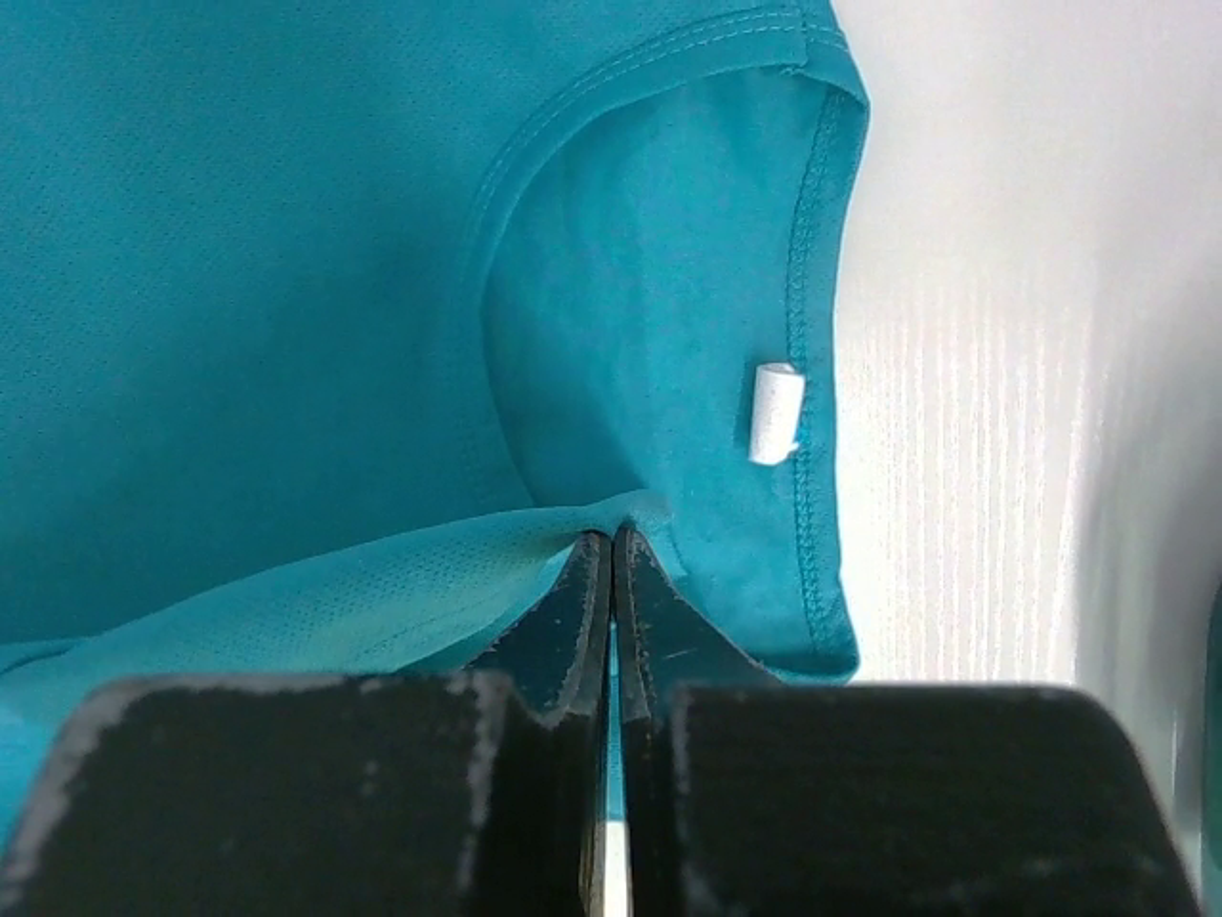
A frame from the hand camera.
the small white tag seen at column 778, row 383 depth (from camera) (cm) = 20
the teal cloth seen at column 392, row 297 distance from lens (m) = 0.20
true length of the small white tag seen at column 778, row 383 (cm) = 3
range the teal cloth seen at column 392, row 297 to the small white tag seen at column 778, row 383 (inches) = 4
